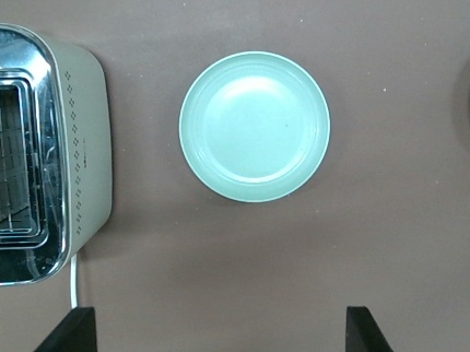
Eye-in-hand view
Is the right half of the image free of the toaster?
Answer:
yes
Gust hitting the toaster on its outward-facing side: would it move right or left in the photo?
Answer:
right
